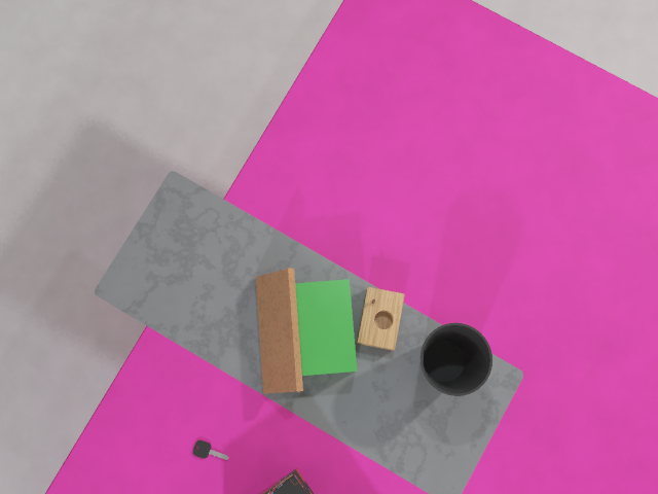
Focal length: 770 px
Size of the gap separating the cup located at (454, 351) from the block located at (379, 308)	3.5 cm
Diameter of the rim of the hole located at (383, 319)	2.5 cm
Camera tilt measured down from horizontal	80 degrees
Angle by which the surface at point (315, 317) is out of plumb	90 degrees
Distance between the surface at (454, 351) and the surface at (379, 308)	12.0 cm
